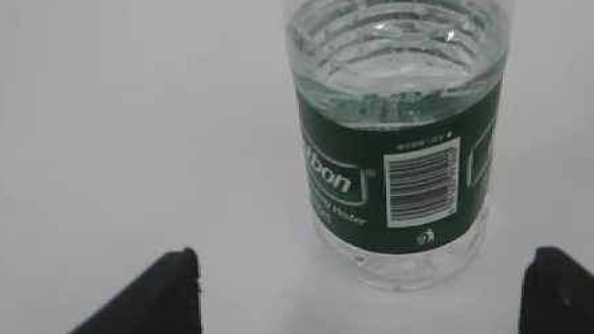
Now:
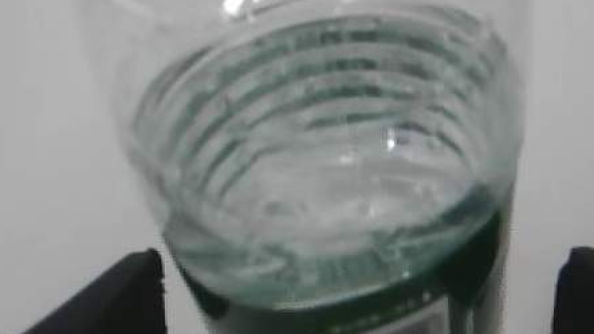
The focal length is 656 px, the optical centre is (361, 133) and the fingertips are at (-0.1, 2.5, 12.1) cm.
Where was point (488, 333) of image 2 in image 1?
[480, 175]
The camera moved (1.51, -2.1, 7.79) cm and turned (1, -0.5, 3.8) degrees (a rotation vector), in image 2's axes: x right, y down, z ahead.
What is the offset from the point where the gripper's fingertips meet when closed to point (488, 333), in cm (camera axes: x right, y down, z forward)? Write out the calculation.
In image 1: (480, 175)
Lens distortion: small
Corrected for the turn = (480, 175) rotated by (-1, 0.5, -3.8) degrees = (489, 178)
Shift in y = 178 − 333 = -155 px
Pixels from centre = 178 − 133 = 45 px
Depth = (focal length × move down − pixels from centre × move ahead) / shift = (656 × (-2.1) − 45 × 7.79) / (-155) = (-1377.6 − 350.55) / (-155) = -1728.15 / (-155) = 11.1 cm
Right of the camera = (x − centre x) × depth / focal length = (488 − 361) × 11.1 / 656 = 2.1 cm
Down from the camera = (y − centre y) × depth / focal length = (333 − 133) × 11.1 / 656 = 3.4 cm
Offset = (right, down, depth) − fingertips = (2.1, 3.4, 11.1) − (-0.1, 2.5, 12.1) = (2.2, 0.9, -1.0) cm
Between the fingers? maybe
